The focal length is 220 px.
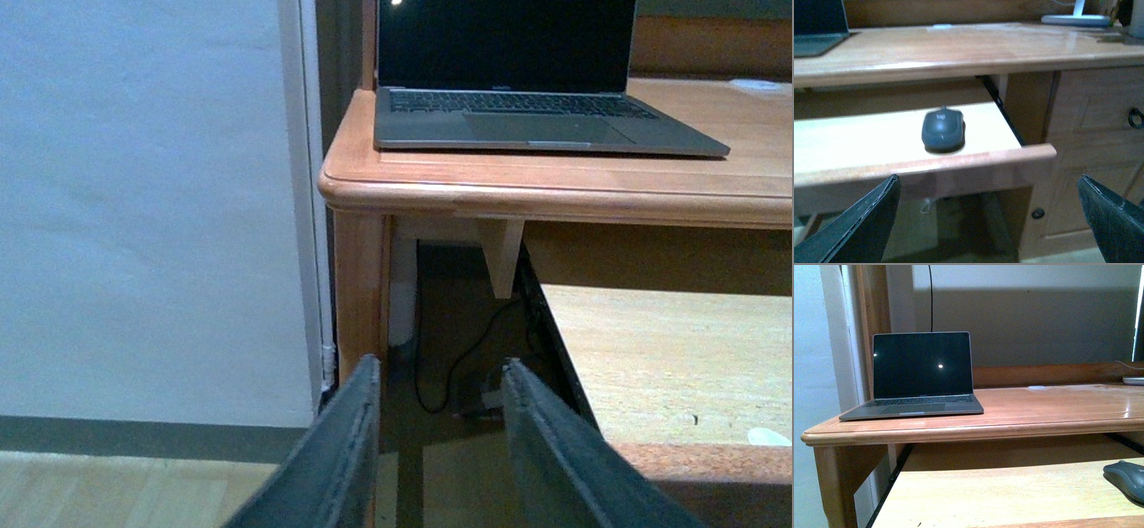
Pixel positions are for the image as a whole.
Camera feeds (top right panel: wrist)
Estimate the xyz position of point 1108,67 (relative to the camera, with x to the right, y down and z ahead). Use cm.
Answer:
(26.8, -12.9, 41.6)

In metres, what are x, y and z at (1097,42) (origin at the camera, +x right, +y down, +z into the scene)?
(0.287, -0.205, 0.484)

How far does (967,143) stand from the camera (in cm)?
29.8

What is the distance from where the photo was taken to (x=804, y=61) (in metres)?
0.38

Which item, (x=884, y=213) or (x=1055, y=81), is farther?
(x=1055, y=81)

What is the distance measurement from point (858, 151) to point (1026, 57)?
0.31 metres

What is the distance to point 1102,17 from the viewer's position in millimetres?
698

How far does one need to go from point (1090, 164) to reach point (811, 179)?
59.8 centimetres

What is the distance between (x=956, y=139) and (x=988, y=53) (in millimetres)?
209

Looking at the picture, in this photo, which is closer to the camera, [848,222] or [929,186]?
[848,222]

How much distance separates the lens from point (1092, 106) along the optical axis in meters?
0.46

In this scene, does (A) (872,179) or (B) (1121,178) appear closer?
(A) (872,179)

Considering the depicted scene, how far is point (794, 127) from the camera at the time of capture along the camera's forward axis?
13.63 inches

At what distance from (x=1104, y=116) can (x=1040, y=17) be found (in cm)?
55.8

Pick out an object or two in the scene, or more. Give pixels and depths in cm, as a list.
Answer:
- pale yellow wooden tray [860,137]: 32.0 cm
- dark grey mouse [942,130]: 27.6 cm

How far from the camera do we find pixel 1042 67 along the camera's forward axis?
0.38 meters

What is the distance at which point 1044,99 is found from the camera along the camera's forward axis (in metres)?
0.47

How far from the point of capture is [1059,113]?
461 mm
